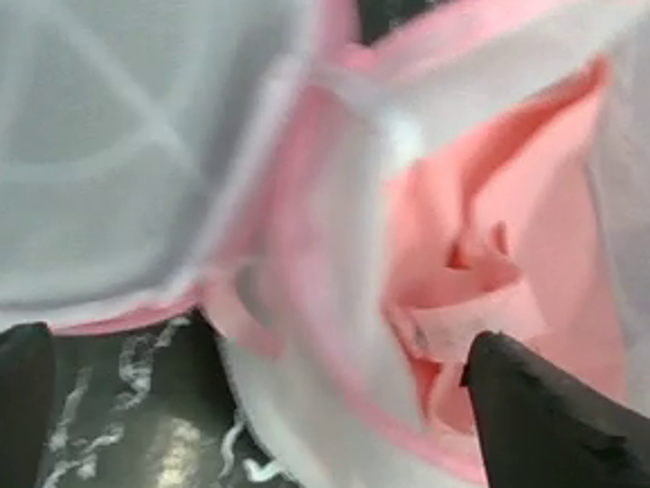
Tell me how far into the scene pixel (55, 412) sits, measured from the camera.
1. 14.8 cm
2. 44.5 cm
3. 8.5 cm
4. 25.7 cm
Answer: 4.
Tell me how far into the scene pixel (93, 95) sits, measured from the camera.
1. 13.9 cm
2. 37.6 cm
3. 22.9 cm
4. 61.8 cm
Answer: 3.
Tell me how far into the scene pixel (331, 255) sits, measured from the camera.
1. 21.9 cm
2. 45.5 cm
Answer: 1.
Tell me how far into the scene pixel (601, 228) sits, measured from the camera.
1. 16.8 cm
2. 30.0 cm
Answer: 2.
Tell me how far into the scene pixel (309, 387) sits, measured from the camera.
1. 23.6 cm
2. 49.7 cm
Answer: 1.
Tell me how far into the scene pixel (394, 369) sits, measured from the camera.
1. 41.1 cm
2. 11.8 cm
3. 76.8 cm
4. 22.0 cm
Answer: 4.
